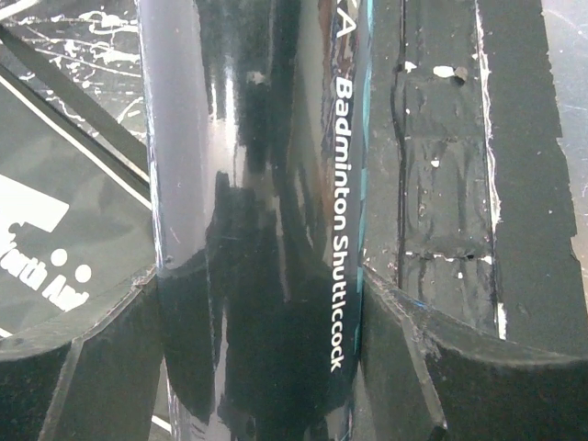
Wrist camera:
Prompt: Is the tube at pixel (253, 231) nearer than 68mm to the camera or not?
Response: No.

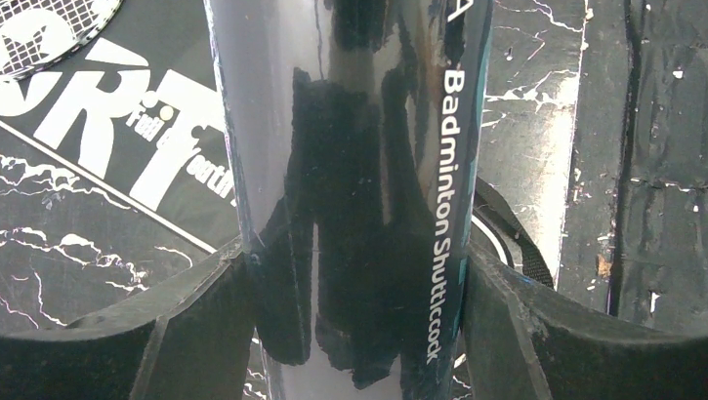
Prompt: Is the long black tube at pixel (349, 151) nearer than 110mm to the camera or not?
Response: Yes.

